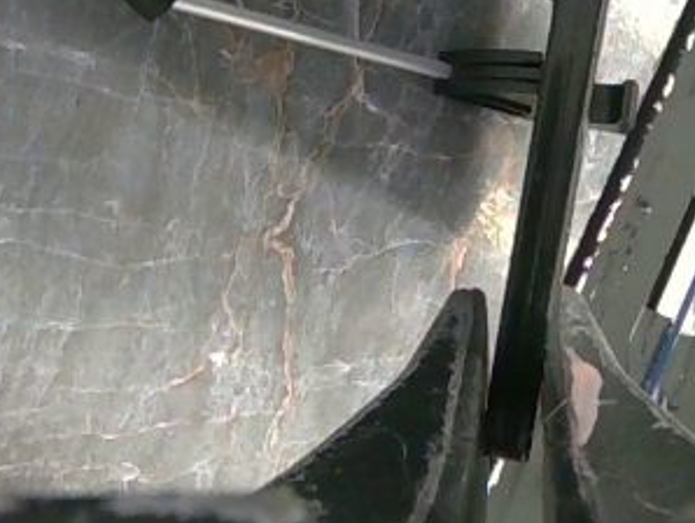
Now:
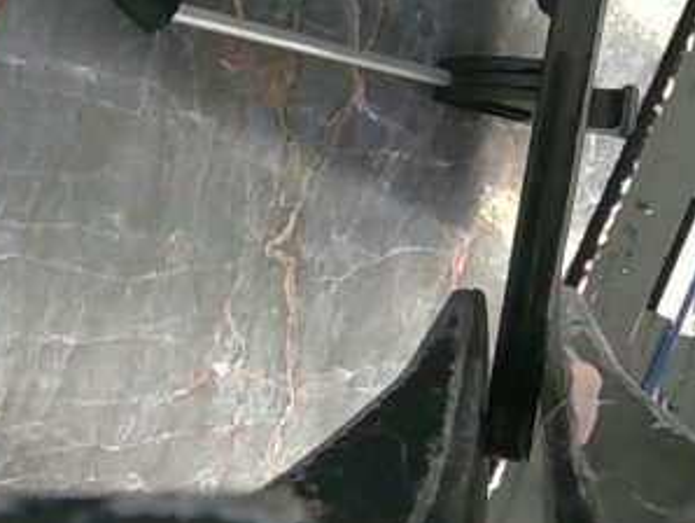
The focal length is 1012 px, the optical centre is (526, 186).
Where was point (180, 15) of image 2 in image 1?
[180, 2]
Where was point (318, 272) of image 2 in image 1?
[316, 263]
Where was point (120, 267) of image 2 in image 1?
[117, 254]
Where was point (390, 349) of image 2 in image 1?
[388, 342]
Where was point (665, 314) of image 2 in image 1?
[665, 313]
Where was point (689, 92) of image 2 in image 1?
[689, 90]
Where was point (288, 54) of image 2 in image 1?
[286, 44]
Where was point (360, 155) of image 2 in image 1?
[358, 146]
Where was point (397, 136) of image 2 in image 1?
[396, 129]
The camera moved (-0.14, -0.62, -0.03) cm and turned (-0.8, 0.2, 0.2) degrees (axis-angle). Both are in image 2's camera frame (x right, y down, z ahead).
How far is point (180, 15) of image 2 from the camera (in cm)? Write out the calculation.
Match in image 1: (180, 2)
Lens distortion: small
Corrected for the turn = (180, 2) rotated by (0.8, -0.2, -0.2) degrees = (174, -12)
Parallax in y = -12 − 15 = -27 px
Pixels from centre = -12 − 186 = -198 px
Depth = (focal length × move down − pixels from centre × move ahead) ÷ parallax = (1012 × (-0.62) − (-198) × (-0.03)) ÷ (-27) = (-627.44 − 5.94) ÷ (-27) = -633.38 ÷ (-27) = 23.5 cm
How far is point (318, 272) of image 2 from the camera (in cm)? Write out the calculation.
Match in image 1: (316, 263)
Lens distortion: small
Corrected for the turn = (316, 263) rotated by (0.8, -0.2, -0.2) degrees = (313, 250)
Parallax in y = 250 − 272 = -22 px
Pixels from centre = 250 − 186 = 64 px
Depth = (focal length × move down − pixels from centre × move ahead) ÷ parallax = (1012 × (-0.62) − 64 × (-0.03)) ÷ (-22) = (-627.44 − (-1.92)) ÷ (-22) = -625.52 ÷ (-22) = 28.4 cm
